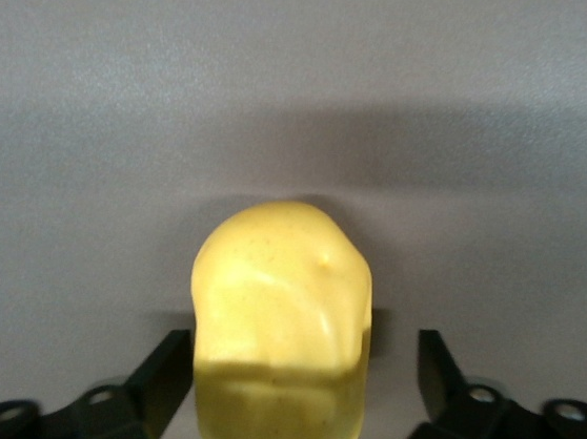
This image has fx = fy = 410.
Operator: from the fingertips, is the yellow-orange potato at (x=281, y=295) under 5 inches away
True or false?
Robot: True
